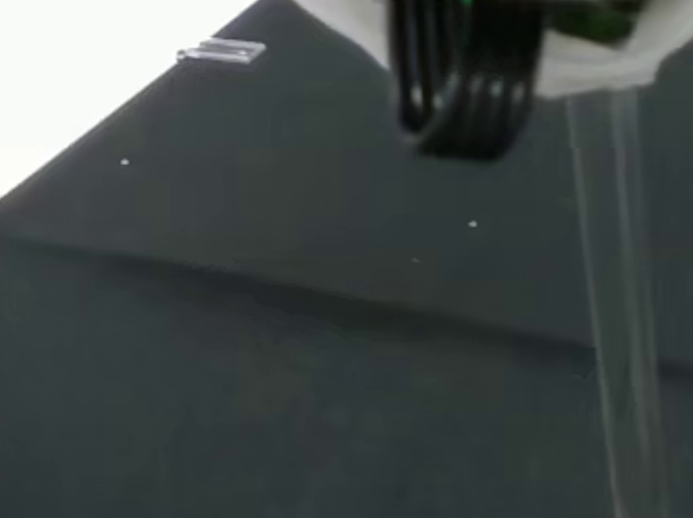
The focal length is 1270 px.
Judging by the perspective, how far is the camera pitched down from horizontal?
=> around 33 degrees
